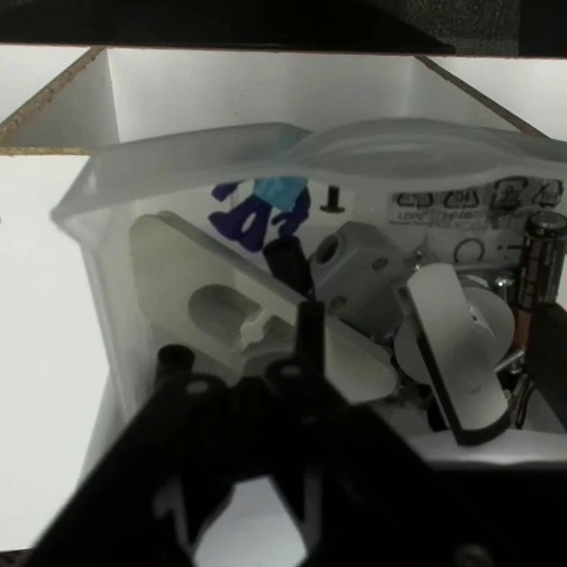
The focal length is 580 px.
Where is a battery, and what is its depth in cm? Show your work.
Pixel: (546, 227)
Edge pixels: (519, 277), (559, 282)
Size in pixels = sqrt((559 - 519)^2 + (282 - 277)^2) = 40 px
Real size ≈ 1.3 cm
Depth = focal length * real size / size in pixels = 580 * 1.3 / 40 = 18.9 cm
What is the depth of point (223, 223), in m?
0.172
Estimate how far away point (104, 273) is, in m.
0.137
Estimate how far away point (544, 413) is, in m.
0.214
